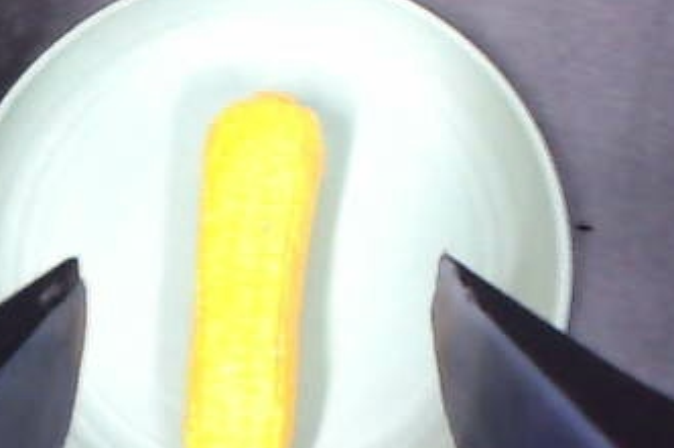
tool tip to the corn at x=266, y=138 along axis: 149 mm.
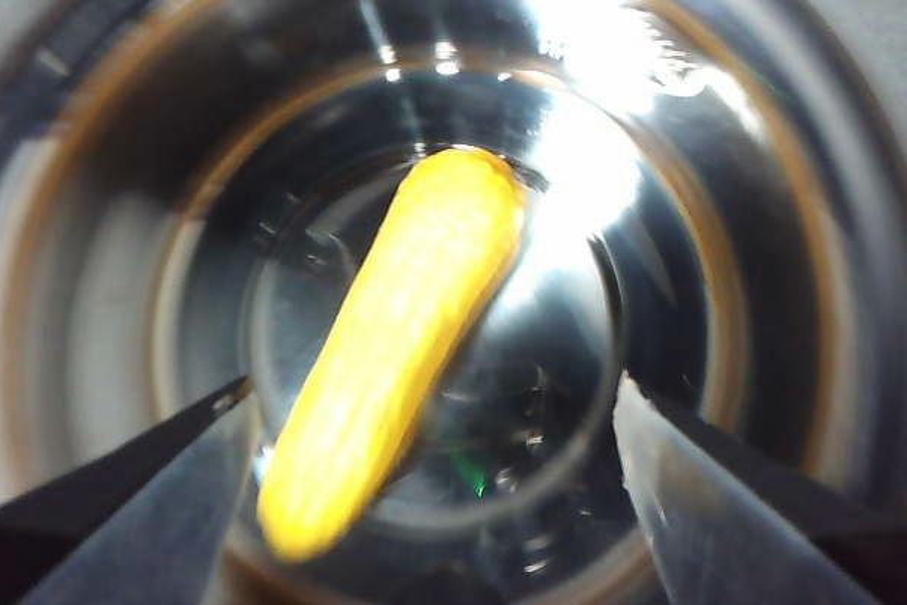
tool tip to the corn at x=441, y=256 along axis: 66 mm.
